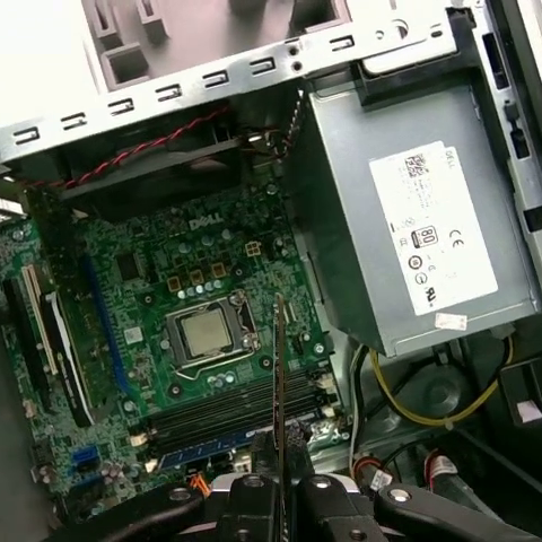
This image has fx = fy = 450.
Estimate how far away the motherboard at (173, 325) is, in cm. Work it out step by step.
Actual size ≈ 24.3 cm
Edge pixels: (12, 366), (309, 292)
Size in the image = sqrt((309 - 12)^2 + (366 - 292)^2) = 306 px
Depth = focal length * actual size / size in the image = 450 * 24.3 / 306 = 35.7 cm
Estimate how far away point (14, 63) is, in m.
0.366
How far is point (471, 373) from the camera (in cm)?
36.2
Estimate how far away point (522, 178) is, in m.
0.207
